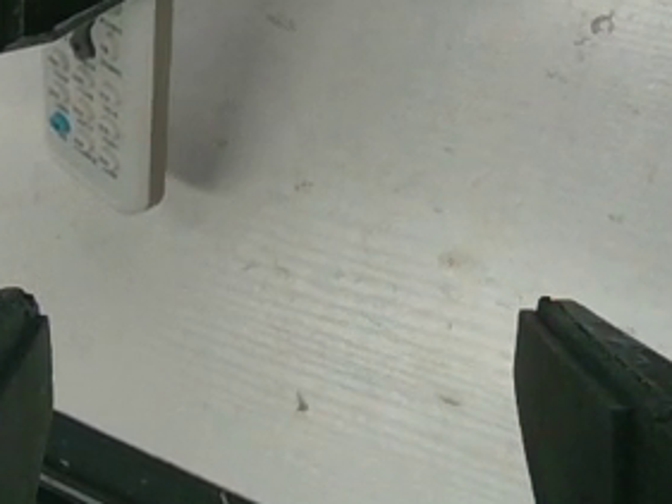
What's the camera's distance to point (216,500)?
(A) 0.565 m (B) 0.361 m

B

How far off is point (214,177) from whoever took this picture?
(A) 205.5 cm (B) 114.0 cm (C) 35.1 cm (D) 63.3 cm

C

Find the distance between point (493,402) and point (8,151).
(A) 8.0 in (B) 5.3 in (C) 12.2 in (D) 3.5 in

A

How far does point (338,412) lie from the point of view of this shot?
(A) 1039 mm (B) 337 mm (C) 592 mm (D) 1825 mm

B

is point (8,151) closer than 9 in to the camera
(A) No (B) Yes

A

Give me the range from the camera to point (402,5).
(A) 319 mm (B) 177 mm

A

